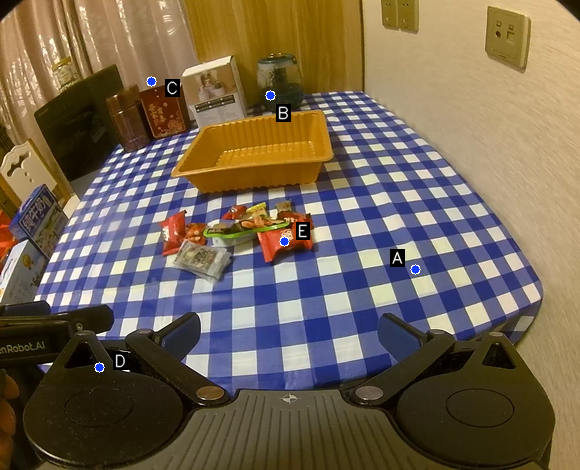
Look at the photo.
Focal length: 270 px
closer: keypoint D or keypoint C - keypoint D
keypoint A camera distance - 317 millimetres
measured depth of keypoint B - 655 millimetres
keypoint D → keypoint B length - 752 millimetres
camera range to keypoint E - 342 millimetres
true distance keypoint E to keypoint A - 170 millimetres
